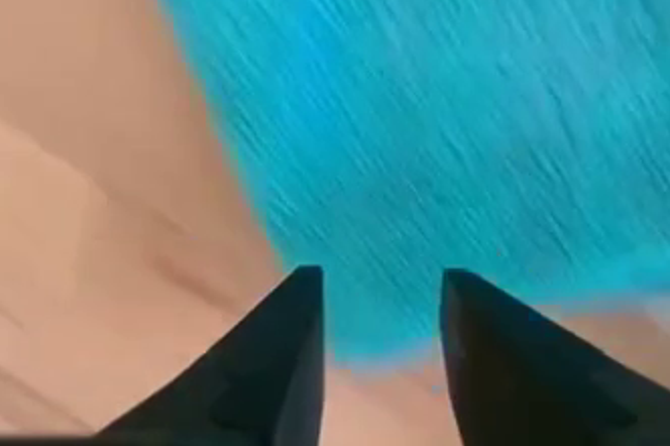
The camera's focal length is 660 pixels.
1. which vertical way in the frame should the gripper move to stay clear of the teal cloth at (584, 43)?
down
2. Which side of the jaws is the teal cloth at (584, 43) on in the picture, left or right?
right
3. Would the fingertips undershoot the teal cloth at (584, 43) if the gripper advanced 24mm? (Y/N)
Y
